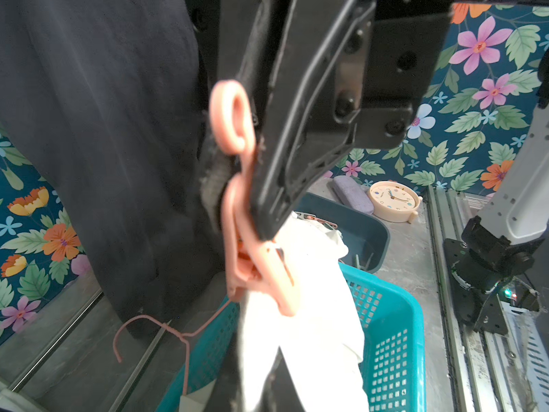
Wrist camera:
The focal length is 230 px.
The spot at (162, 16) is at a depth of 267 mm.
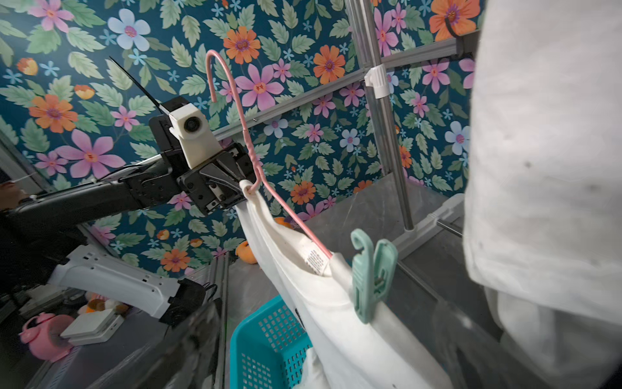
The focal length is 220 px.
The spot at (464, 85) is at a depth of 498 mm.
